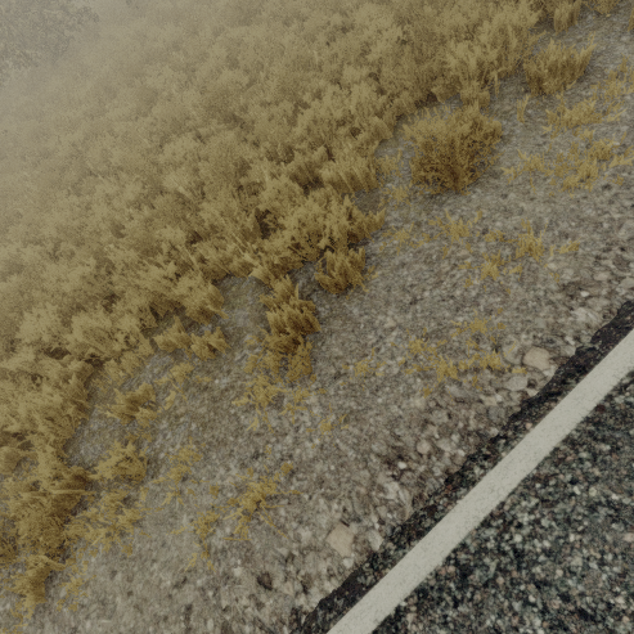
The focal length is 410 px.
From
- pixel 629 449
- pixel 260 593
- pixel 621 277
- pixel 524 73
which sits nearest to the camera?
pixel 629 449

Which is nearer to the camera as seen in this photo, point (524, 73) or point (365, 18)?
point (524, 73)

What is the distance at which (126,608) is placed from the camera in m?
3.09

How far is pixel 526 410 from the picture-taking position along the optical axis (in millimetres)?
2900

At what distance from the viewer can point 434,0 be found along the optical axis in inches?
270

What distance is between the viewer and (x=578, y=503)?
7.85ft

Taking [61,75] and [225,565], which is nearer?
[225,565]

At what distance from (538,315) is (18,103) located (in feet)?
51.5

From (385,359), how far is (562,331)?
1375mm

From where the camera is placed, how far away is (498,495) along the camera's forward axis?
2570 mm

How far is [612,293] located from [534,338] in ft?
2.22

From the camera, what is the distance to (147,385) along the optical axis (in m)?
4.22

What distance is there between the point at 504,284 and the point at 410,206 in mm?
1482

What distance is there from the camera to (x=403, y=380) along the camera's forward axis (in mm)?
3442

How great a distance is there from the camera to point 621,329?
2.96 m

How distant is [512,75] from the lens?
5.37m

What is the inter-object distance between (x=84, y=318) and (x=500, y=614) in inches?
196

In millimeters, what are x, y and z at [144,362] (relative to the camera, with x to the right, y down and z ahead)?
(-1947, 520, 4561)

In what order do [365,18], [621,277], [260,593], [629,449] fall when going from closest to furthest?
[629,449]
[260,593]
[621,277]
[365,18]

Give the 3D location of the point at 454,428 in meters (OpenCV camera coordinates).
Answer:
(1.01, 0.84, 3.03)

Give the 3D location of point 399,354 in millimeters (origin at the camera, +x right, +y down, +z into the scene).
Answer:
(713, 338, 3598)

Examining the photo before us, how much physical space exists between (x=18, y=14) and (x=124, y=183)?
1077 cm

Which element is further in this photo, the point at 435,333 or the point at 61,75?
the point at 61,75
